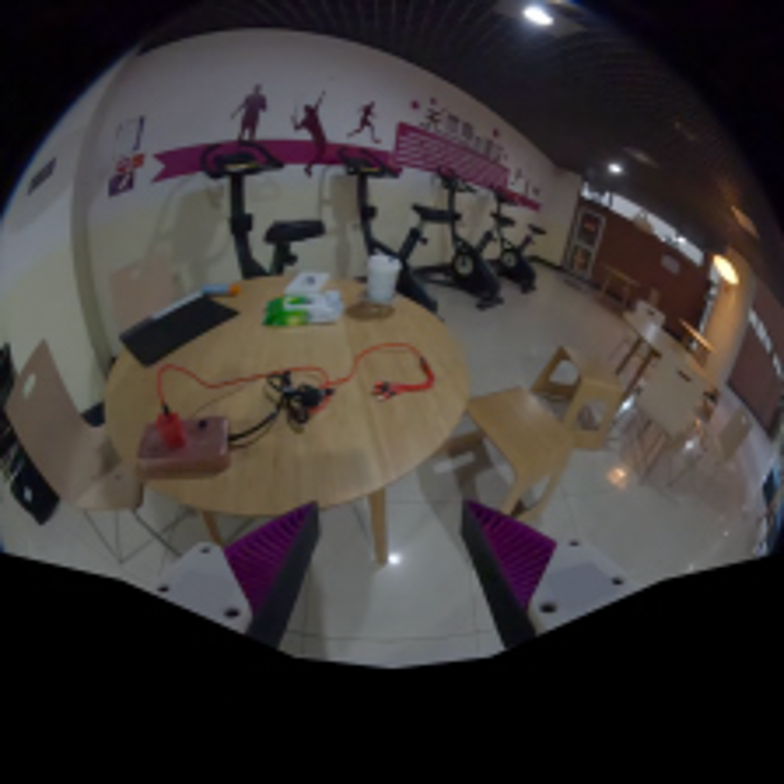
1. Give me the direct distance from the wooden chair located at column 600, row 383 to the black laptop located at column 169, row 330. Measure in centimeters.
Looks like 191 cm.
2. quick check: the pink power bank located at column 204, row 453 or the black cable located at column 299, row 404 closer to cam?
The pink power bank, by the look of it.
